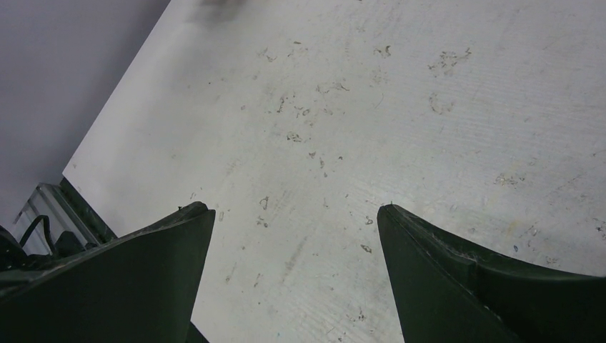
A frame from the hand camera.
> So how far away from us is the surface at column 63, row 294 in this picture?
~5.6 centimeters
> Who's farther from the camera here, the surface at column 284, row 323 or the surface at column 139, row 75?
the surface at column 139, row 75
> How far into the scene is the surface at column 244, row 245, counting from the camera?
~32.7 centimeters
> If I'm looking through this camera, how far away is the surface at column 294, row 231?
~30.6 centimeters
